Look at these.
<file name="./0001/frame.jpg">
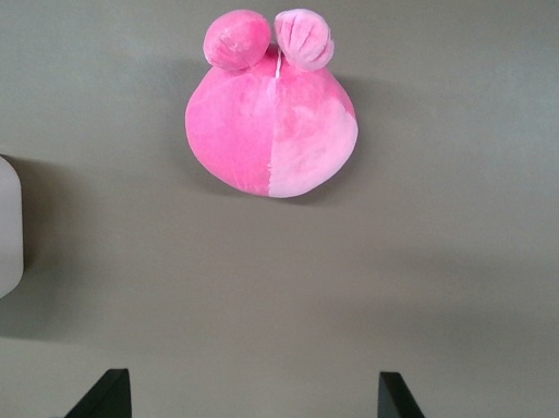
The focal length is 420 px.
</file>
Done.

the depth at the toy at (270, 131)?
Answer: 39.8 centimeters
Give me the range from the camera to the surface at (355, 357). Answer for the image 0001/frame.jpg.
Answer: 58.7 centimeters
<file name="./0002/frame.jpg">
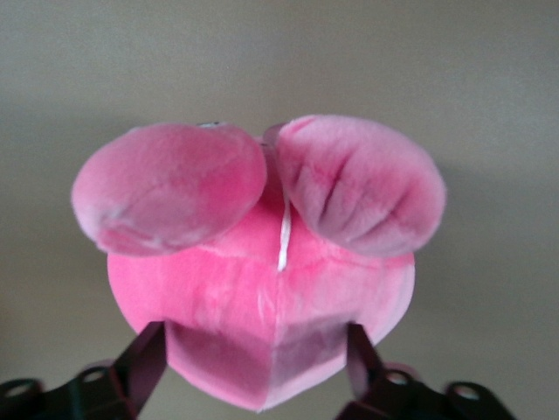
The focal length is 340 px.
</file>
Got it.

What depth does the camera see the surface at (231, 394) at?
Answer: 15.5 centimeters
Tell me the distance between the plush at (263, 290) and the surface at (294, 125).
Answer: 6.1 centimeters
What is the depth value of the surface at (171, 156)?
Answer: 8.3 centimeters
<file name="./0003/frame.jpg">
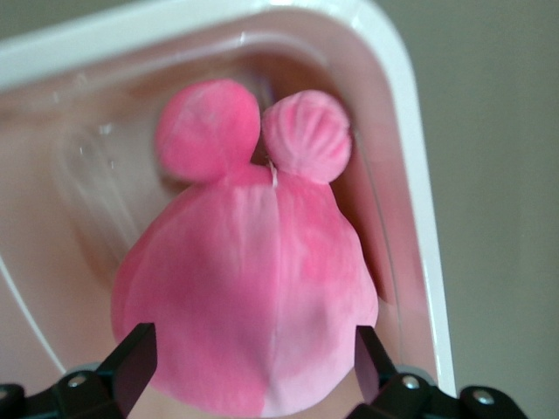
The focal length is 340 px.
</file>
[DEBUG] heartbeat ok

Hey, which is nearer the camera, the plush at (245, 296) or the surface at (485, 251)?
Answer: the plush at (245, 296)
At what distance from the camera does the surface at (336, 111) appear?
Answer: 19.0 centimeters
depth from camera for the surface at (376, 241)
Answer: 22.8 centimeters
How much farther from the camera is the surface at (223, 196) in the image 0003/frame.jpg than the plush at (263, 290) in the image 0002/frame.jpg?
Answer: 5.6 centimeters
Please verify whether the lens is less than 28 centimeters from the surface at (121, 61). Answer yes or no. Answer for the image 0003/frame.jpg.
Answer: yes
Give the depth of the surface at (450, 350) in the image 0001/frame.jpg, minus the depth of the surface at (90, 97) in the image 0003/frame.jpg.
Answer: 35.1 centimeters
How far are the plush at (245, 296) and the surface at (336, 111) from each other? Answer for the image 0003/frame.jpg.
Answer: 11.3 centimeters
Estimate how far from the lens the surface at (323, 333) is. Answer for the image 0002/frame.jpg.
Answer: 13.9 centimeters
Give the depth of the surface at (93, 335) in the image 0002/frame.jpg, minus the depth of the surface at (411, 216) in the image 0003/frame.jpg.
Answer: 13.1 centimeters
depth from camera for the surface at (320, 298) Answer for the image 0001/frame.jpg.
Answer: 57.4 centimeters
